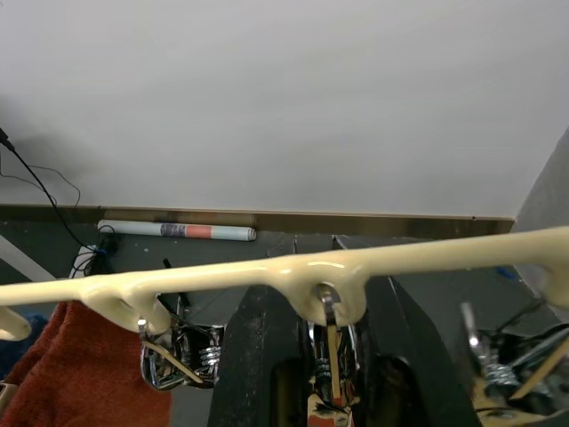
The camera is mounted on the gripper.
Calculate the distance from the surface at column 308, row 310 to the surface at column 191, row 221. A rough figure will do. 1162 mm
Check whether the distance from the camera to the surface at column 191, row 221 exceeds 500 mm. Yes
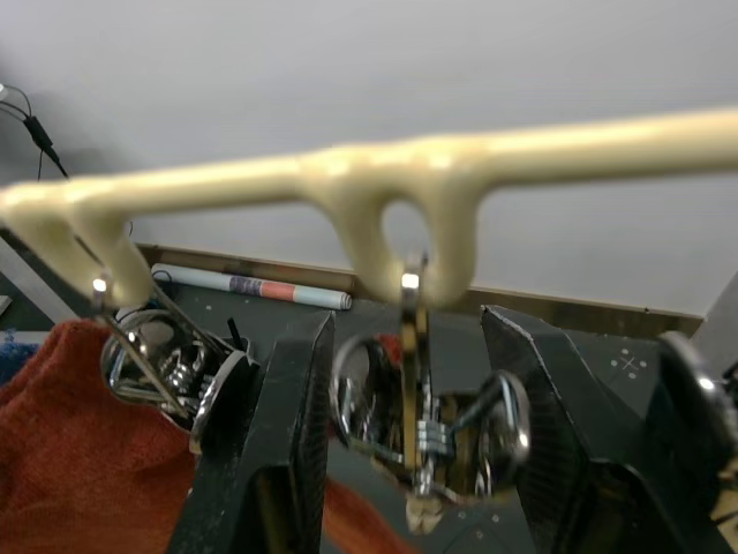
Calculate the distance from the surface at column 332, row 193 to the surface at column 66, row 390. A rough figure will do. 70 mm
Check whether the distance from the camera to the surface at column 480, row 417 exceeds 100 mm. No
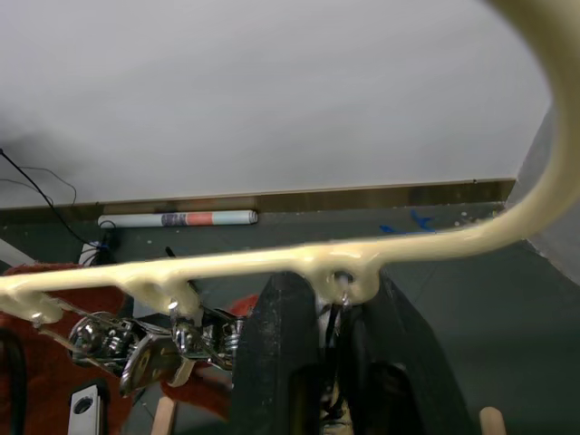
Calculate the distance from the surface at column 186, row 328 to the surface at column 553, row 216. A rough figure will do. 86 mm
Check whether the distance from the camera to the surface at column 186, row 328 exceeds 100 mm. No
